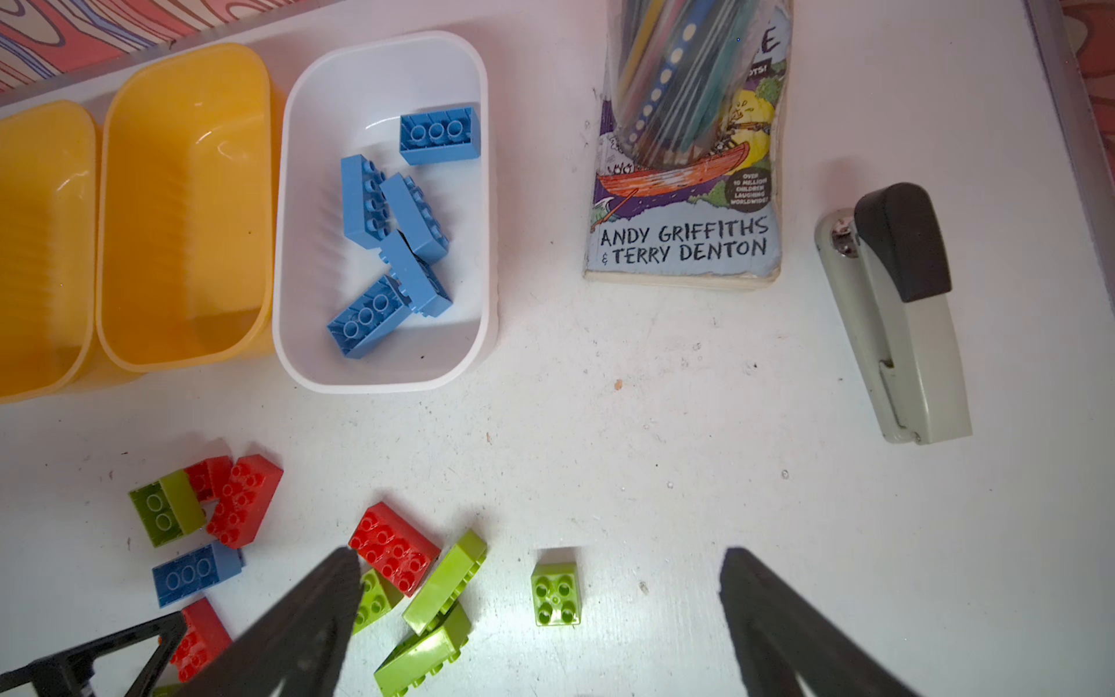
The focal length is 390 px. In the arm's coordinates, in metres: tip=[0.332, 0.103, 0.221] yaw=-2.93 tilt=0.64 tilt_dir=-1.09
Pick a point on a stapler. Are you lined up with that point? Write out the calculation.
Stapler: at (880, 245)
Going straight down, the gripper lands at: (585, 459)
Offset right in the image ≈ 0.180 m
Offset up in the image ≈ 0.125 m
Image right, in the arm's axes = (cos(yaw), sin(yaw)) = (cos(-2.93), sin(-2.93)) = (-0.978, -0.210)
Image up, in the arm's axes = (-sin(yaw), cos(yaw)) = (0.210, -0.978)
Move = offset right × image right + offset up × image up = 0.180 × (-0.978, -0.210) + 0.125 × (0.210, -0.978) = (-0.150, -0.160) m
New position = tip + move = (0.332, 0.103) + (-0.150, -0.160) = (0.182, -0.057) m
Length of the move = √((-0.150)² + (-0.160)²) = 0.219 m
Lined up (within 0.02 m)? 0.219 ≥ 0.02, so no
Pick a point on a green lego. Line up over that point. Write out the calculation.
Green lego: at (459, 567)
Going straight down, the gripper lands at: (585, 459)
Offset right in the image ≈ -0.088 m
Offset up in the image ≈ -0.068 m
Image right, in the arm's axes = (cos(yaw), sin(yaw)) = (cos(-2.93), sin(-2.93)) = (-0.978, -0.210)
Image up, in the arm's axes = (-sin(yaw), cos(yaw)) = (0.210, -0.978)
Move = offset right × image right + offset up × image up = -0.088 × (-0.978, -0.210) + (-0.068) × (0.210, -0.978) = (0.072, 0.085) m
New position = tip + move = (0.332, 0.103) + (0.072, 0.085) = (0.404, 0.188) m
Length of the move = √(0.072² + 0.085²) = 0.111 m
Lined up already (within 0.02 m)? 0.111 ≥ 0.02, so no
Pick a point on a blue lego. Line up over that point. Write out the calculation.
Blue lego: at (439, 136)
Going straight down, the gripper lands at: (585, 459)
Offset right in the image ≈ -0.112 m
Offset up in the image ≈ 0.241 m
Image right, in the arm's axes = (cos(yaw), sin(yaw)) = (cos(-2.93), sin(-2.93)) = (-0.978, -0.210)
Image up, in the arm's axes = (-sin(yaw), cos(yaw)) = (0.210, -0.978)
Move = offset right × image right + offset up × image up = -0.112 × (-0.978, -0.210) + 0.241 × (0.210, -0.978) = (0.160, -0.212) m
New position = tip + move = (0.332, 0.103) + (0.160, -0.212) = (0.492, -0.109) m
Length of the move = √(0.160² + (-0.212)²) = 0.266 m
Lined up already (within 0.02 m)? 0.266 ≥ 0.02, so no
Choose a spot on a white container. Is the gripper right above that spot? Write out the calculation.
White container: at (369, 83)
Going straight down, the gripper lands at: (585, 459)
Offset right in the image ≈ -0.167 m
Offset up in the image ≈ 0.283 m
Image right, in the arm's axes = (cos(yaw), sin(yaw)) = (cos(-2.93), sin(-2.93)) = (-0.978, -0.210)
Image up, in the arm's axes = (-sin(yaw), cos(yaw)) = (0.210, -0.978)
Move = offset right × image right + offset up × image up = -0.167 × (-0.978, -0.210) + 0.283 × (0.210, -0.978) = (0.223, -0.242) m
New position = tip + move = (0.332, 0.103) + (0.223, -0.242) = (0.555, -0.139) m
Length of the move = √(0.223² + (-0.242)²) = 0.329 m
Lined up (within 0.02 m)? 0.329 ≥ 0.02, so no
